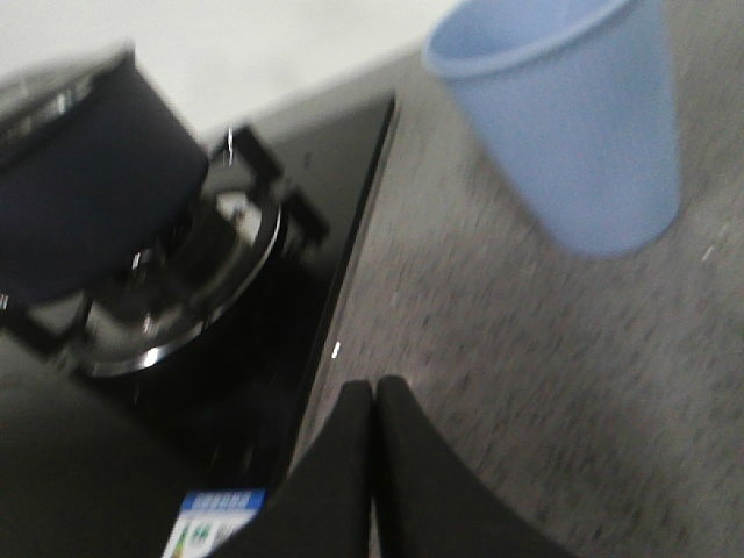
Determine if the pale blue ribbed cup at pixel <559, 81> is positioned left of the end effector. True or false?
False

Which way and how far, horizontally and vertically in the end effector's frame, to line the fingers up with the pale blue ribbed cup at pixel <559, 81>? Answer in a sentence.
The sideways and vertical offset from the gripper's axis to the pale blue ribbed cup at pixel <559, 81> is 2.3 in right and 2.4 in up.

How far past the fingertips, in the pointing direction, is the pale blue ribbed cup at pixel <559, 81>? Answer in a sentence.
The forward offset of the pale blue ribbed cup at pixel <559, 81> from the gripper's fingertips along the approach axis is 3.5 in.

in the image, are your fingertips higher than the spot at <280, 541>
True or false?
True.

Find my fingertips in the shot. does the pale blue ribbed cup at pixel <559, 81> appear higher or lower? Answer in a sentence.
In the shot, the pale blue ribbed cup at pixel <559, 81> appears higher than the fingertips.

